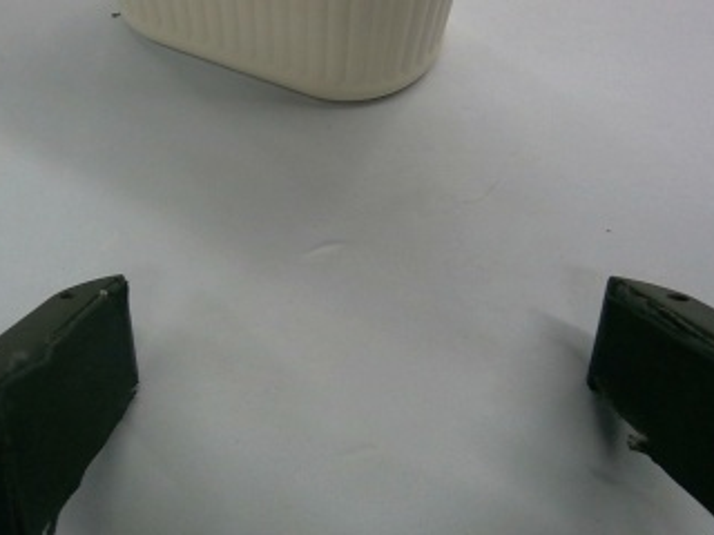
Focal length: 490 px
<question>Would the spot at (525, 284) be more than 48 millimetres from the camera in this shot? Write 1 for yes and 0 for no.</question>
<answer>1</answer>
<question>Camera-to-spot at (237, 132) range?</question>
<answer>123 millimetres</answer>
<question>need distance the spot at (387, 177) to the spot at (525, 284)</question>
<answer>40 millimetres</answer>
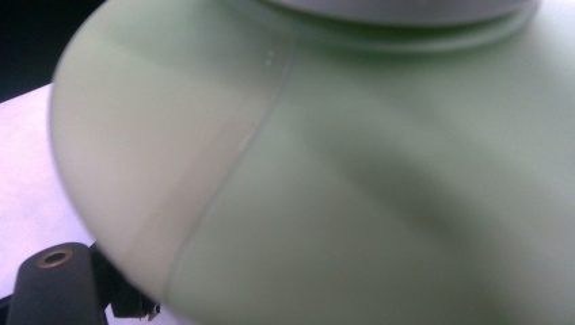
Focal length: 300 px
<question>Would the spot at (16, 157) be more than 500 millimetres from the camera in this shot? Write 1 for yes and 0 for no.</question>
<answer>0</answer>
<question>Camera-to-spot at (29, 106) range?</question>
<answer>336 millimetres</answer>
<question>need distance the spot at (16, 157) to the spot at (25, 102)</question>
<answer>86 millimetres</answer>
